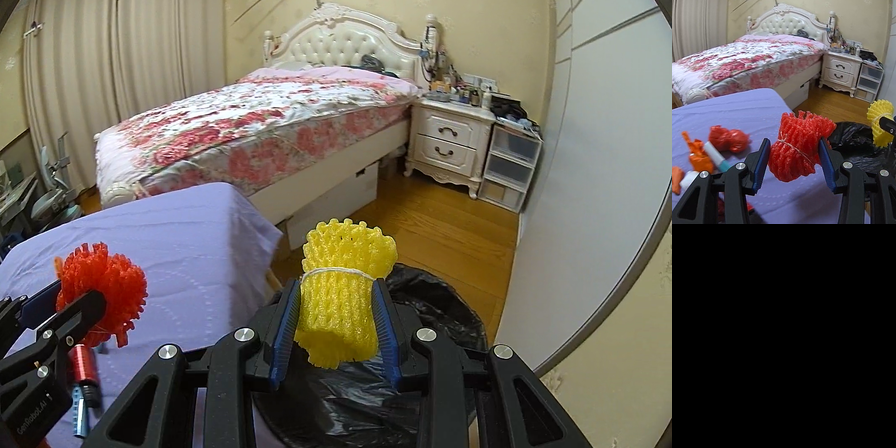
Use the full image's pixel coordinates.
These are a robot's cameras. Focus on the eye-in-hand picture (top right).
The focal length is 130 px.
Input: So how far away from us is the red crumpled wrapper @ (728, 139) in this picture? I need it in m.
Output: 0.2
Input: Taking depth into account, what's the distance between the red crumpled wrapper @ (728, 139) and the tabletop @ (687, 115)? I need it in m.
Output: 0.2
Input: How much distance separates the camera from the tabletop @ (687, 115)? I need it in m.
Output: 0.3
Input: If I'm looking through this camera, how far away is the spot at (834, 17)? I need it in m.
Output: 1.5
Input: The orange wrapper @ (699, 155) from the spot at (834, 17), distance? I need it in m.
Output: 2.2
